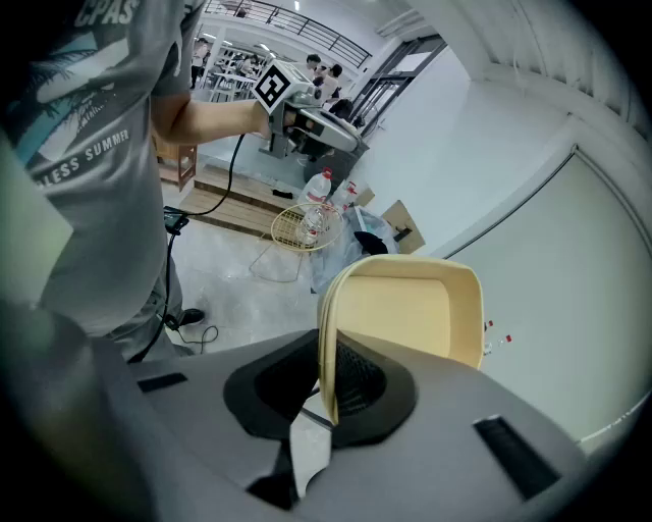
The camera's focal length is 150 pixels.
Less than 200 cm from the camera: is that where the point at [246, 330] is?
yes
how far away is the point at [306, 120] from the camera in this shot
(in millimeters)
Approximately 199 mm.
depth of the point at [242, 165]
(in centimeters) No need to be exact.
About 159 cm.
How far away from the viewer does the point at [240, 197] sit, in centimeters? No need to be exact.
I'd say 141 cm.
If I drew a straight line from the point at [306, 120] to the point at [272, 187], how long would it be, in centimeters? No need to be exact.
Around 170 cm.
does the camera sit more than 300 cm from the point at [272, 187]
no
